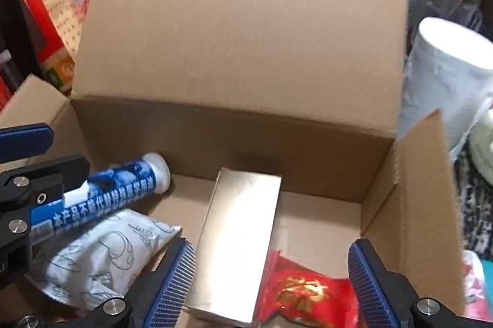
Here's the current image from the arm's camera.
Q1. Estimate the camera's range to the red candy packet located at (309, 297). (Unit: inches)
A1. Looks like 6.8 in.

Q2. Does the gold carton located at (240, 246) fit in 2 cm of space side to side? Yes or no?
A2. no

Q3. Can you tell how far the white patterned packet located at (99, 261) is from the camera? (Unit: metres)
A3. 0.164 m, roughly.

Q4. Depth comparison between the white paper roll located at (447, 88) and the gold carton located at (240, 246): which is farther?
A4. The white paper roll is farther.

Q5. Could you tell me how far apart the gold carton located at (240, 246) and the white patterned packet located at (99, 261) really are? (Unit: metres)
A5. It's about 0.089 m.

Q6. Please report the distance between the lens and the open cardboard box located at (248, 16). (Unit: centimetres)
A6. 17.8 cm, roughly.

